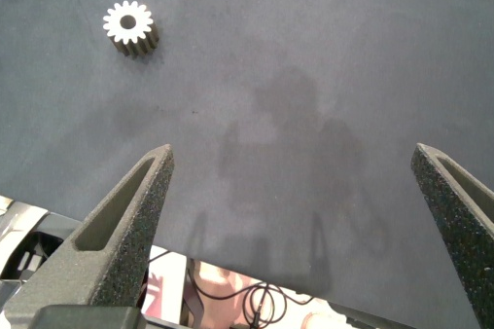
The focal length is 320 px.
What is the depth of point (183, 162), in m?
0.285
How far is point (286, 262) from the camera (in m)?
0.278
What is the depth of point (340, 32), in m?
0.319
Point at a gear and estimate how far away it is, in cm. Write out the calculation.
Location: (128, 26)
Edge pixels: (112, 42), (151, 14)
Span in pixels = √((151 - 112)² + (42 - 14)²) = 48 px
Real span ≈ 4.2 cm
Depth = focal length · real span / span in pixels = 320 · 4.2 / 48 = 28.0 cm
